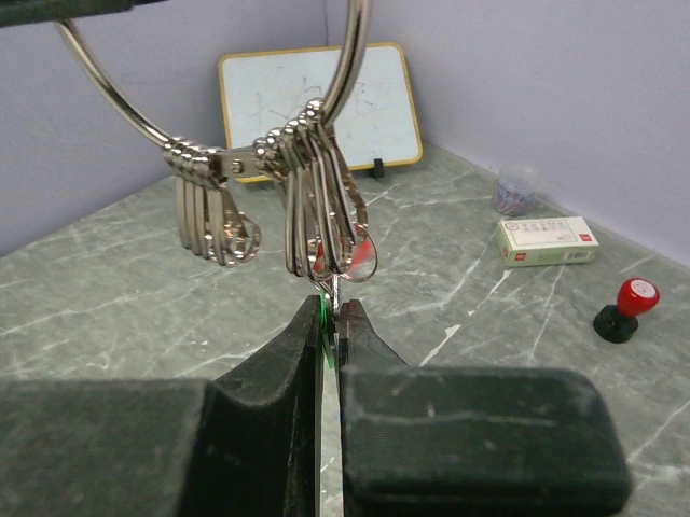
Input: Along the viewing direction, how far away is the green-headed key near (325, 312)?
Output: About 5 inches from the camera.
Input: The point at (193, 203): less than 9.5 inches from camera? Reply YES or NO.
Output: YES
Input: distance from camera to the point at (256, 289)?
Output: Somewhere near 21 inches.
Input: Can you tell me whether the point at (478, 130) or the point at (575, 233) is closer to the camera?
Output: The point at (575, 233) is in front.
Input: What's the depth of the point at (128, 344) in this frame?
Output: 19 inches from the camera.
